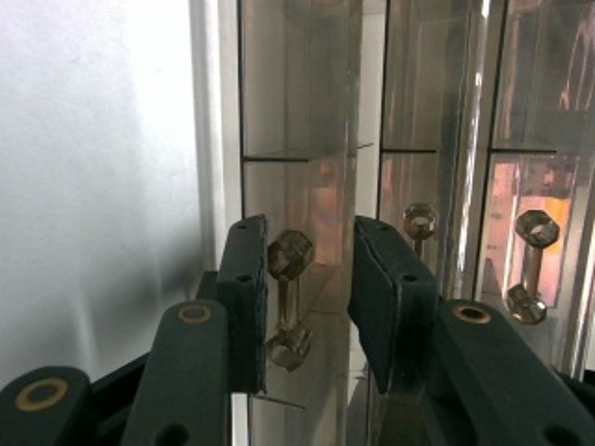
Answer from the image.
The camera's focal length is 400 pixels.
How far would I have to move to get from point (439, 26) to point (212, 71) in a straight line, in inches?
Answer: 3.1
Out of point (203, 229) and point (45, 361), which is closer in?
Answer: point (45, 361)
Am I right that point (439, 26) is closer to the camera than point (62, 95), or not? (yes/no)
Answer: No.
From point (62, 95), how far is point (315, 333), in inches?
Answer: 2.9
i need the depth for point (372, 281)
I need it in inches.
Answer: 3.3
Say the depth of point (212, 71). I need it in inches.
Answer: 3.6
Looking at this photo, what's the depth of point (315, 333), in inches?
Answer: 3.9
